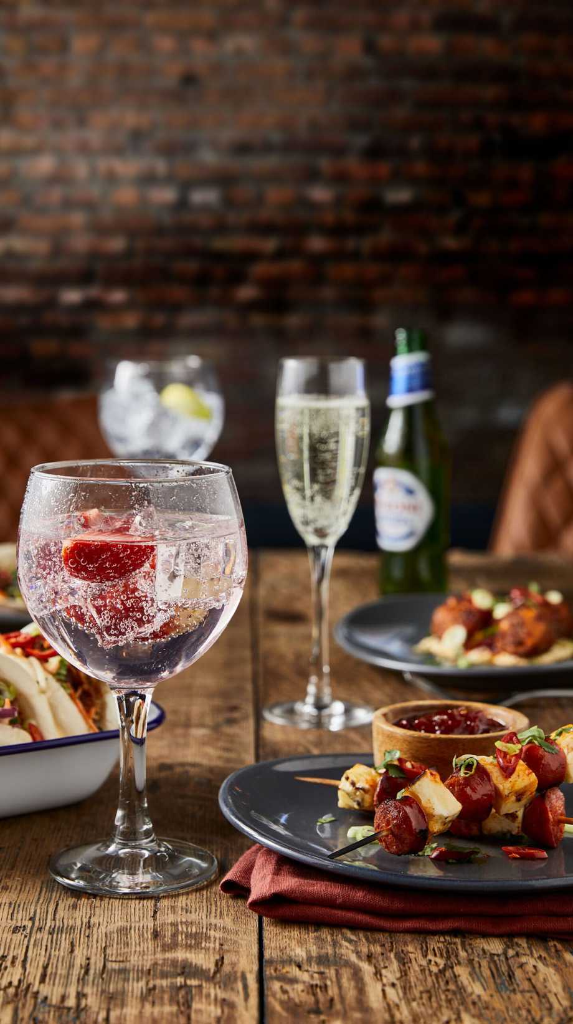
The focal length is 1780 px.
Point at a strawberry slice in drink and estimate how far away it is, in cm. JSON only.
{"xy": [106, 555], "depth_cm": 82.6}
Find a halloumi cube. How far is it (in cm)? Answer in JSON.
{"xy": [434, 801], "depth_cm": 83.2}
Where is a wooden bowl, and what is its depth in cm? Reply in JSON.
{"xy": [432, 742], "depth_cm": 89.6}
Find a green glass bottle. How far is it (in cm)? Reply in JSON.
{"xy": [412, 477], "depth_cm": 144.8}
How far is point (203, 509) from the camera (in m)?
0.840
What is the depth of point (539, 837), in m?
0.842
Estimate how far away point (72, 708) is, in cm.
94.5
